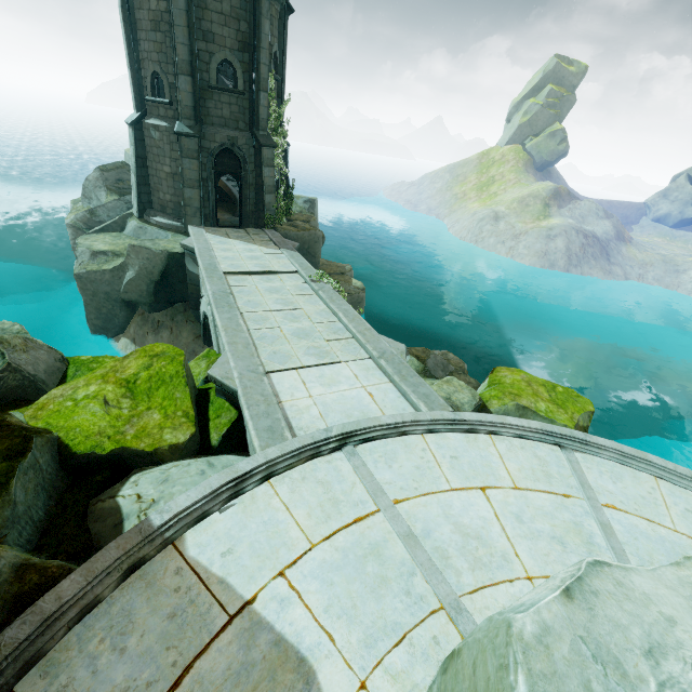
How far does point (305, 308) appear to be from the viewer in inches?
433

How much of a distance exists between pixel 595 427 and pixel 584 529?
23548 mm

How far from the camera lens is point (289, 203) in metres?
20.9

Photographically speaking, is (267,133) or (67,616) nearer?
(67,616)

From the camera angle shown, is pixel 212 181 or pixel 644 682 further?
pixel 212 181

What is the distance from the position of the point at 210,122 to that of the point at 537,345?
109ft

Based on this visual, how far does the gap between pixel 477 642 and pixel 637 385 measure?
37.9m

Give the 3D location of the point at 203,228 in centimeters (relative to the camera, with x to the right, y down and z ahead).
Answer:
(-668, -551, 1625)

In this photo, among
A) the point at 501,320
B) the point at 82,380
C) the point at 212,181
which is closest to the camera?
the point at 82,380

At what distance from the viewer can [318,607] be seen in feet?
13.6

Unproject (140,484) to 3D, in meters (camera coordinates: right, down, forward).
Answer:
(-3.45, 2.32, 5.79)

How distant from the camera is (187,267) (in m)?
14.9

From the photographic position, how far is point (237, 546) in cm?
459

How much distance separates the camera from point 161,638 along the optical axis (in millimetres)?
3693

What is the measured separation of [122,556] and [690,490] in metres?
9.57

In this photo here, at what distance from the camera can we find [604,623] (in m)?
0.96

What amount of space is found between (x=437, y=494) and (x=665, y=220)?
77088 millimetres

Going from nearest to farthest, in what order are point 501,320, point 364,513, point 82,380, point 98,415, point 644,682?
point 644,682, point 364,513, point 98,415, point 82,380, point 501,320

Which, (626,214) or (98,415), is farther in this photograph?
(626,214)

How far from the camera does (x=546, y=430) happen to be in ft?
23.8

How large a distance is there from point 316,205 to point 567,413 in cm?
2216

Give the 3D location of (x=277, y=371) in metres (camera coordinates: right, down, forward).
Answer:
(-1.60, 0.59, 8.05)

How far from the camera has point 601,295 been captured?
3741 cm
